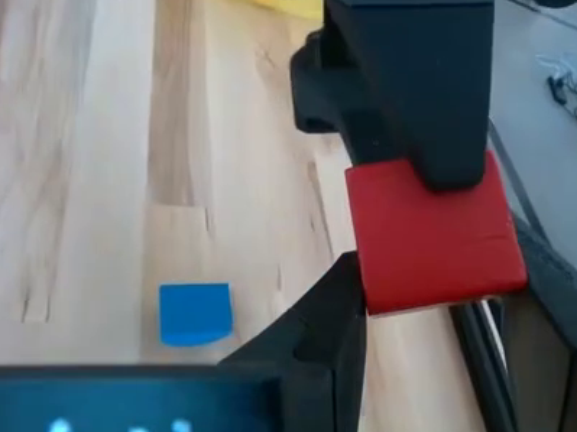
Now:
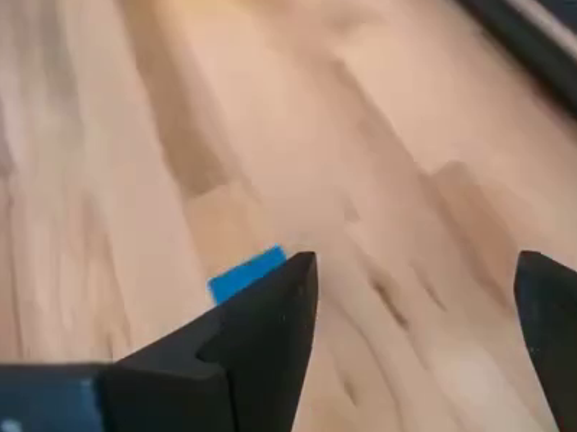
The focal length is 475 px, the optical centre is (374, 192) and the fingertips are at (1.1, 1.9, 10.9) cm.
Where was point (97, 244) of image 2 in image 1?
[54, 195]
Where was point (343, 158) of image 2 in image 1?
[289, 238]
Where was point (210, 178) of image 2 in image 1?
[180, 195]
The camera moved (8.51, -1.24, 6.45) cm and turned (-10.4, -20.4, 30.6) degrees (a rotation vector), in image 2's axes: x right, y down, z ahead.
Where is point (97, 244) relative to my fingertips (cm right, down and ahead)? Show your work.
Same point in image 1: (54, 195)
Lens distortion: small
With the camera's turn undone = (54, 195) rotated by (10.4, 20.4, -30.6) degrees = (272, 215)
Shift in x = 272 - 97 = 175 px
Pixels from centre = 272 - 374 = -102 px
Depth = (focal length × move right - pixels from centre × move ahead) / shift = (475 × 8.51 - (-102) × 6.45) / 175 = (4042.25 - (-657.9)) / 175 = 4700.15 / 175 = 26.9 cm
Right of the camera ≈ -15.9 cm
Down from the camera ≈ 3.0 cm
Offset = (right, down, depth) - fingertips = (-15.9, 3.0, 26.9) - (1.1, 1.9, 10.9) = (-17.0, 1.1, 16.0) cm
Would closing now pinch that exact spot? no
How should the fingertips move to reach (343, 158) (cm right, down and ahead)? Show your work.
Same point in image 1: (289, 238)
Lens distortion: small
With the camera's turn undone = (289, 238) rotated by (10.4, 20.4, -30.6) degrees = (465, 147)
Shift in x = 465 - 343 = 122 px
Pixels from centre = 465 - 374 = 91 px
Depth = (focal length × move right - pixels from centre × move ahead) / shift = (475 × 8.51 - 91 × 6.45) / 122 = (4042.25 - 586.95) / 122 = 3455.3 / 122 = 28.3 cm
Right of the camera = (x - centre x) × depth / focal length = (343 - 374) × 28.3 / 475 = -1.8 cm
Down from the camera = (y - centre y) × depth / focal length = (158 - 192) × 28.3 / 475 = -2.0 cm
Offset = (right, down, depth) - fingertips = (-1.8, -2.0, 28.3) - (1.1, 1.9, 10.9) = (-2.9, -3.9, 17.4) cm
Would closing now pinch that exact spot? no
